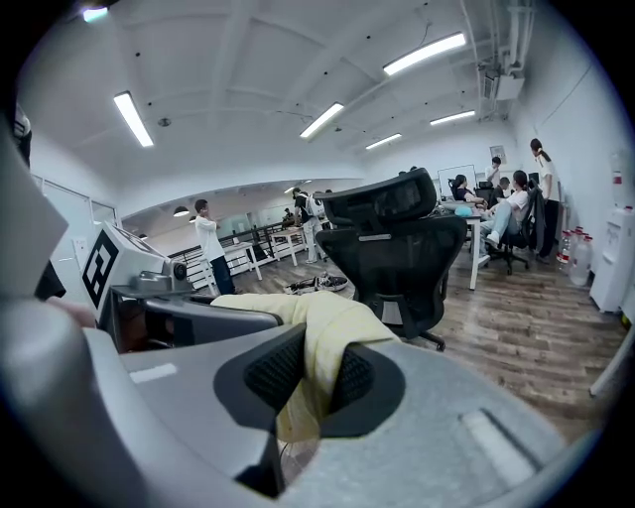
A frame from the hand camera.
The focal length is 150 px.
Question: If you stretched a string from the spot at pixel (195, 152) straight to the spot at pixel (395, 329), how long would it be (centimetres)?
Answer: 456.9 centimeters.

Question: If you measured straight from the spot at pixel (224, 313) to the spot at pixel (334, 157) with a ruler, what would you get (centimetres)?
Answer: 589.2 centimeters.

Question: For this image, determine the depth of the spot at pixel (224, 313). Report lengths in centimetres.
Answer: 9.6 centimeters.

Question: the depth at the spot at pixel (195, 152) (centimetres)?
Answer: 257.0 centimeters.

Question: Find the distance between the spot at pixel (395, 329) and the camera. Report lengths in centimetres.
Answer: 66.2 centimeters.

